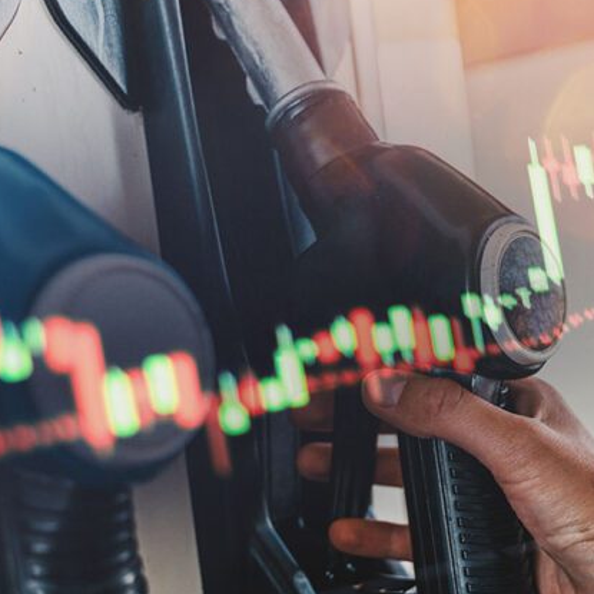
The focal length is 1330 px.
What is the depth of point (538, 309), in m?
0.504
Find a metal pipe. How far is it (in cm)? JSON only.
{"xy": [246, 12], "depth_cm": 53.7}
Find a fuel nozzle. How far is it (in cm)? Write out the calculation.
Pixel: (417, 232)
Edge pixels: (269, 118), (554, 344)
Size in pixels = √((554 − 269)² + (344 − 118)²) = 364 px
Real size ≈ 13.8 cm
Distance from the camera = focal length × real size / size in pixels = 1330 × 13.8 / 364 = 50.4 cm
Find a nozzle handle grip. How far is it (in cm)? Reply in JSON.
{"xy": [470, 558], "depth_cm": 52.6}
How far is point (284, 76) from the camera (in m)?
0.537
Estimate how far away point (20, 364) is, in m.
0.371
